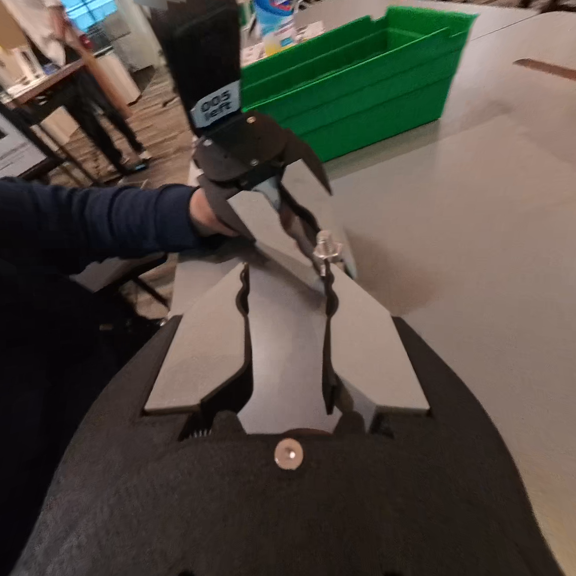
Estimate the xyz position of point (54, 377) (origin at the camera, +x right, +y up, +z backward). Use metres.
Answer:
(-0.234, -0.090, -0.242)

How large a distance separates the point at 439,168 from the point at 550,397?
0.258 meters

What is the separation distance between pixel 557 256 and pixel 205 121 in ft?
0.985

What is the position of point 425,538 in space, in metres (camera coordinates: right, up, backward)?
(0.022, -0.041, -0.040)

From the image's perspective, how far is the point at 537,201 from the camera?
23.2cm

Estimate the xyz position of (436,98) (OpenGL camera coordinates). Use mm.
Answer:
(200, 255, -326)

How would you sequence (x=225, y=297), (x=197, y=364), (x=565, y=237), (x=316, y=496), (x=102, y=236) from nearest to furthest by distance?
(x=316, y=496), (x=197, y=364), (x=225, y=297), (x=565, y=237), (x=102, y=236)

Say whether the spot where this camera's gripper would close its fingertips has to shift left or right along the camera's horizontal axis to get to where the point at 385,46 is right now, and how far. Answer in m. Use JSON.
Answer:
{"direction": "right", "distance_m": 0.172}

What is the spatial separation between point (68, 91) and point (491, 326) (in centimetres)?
283.9

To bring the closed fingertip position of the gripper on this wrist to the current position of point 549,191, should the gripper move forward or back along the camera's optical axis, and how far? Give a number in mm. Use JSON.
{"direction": "forward", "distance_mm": 83}

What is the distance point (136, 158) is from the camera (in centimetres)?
290.3

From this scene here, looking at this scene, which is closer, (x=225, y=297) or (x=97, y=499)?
(x=97, y=499)

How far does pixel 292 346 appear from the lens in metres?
0.213

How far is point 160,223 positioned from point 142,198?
0.145 ft

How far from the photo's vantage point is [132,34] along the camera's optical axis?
15.358ft

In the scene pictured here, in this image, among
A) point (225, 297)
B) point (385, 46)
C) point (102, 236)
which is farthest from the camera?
point (385, 46)

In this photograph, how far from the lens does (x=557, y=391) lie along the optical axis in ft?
0.493

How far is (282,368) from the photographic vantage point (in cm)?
20.4

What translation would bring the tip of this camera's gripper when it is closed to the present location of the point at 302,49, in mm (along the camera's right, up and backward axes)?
(25, 388, -256)

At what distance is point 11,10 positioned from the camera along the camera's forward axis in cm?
163.2

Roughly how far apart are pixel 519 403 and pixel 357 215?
0.710ft

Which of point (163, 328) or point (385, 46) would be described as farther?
point (385, 46)

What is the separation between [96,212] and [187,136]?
3.160m

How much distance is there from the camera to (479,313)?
0.188 m

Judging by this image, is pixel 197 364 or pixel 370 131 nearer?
pixel 197 364

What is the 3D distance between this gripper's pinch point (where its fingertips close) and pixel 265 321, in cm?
9.7

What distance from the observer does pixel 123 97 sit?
4.415m
